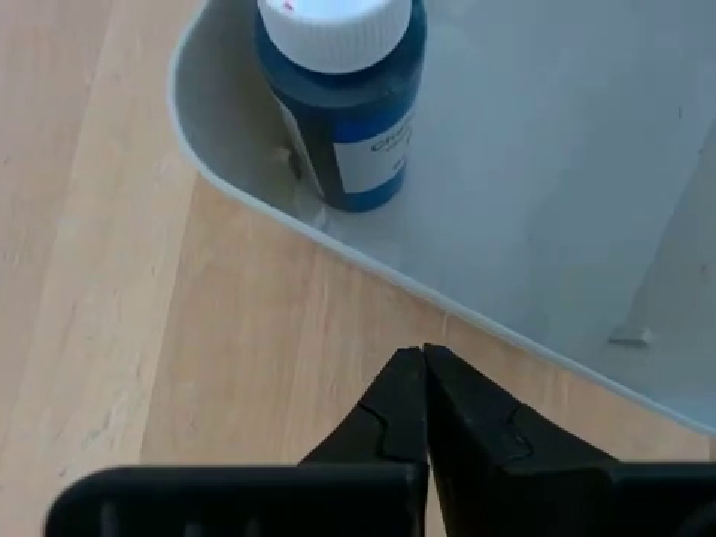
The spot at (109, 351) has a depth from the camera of 170 mm.
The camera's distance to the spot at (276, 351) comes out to 167 mm.
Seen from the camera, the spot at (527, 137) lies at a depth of 171 mm.
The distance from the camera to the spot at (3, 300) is 174 mm.
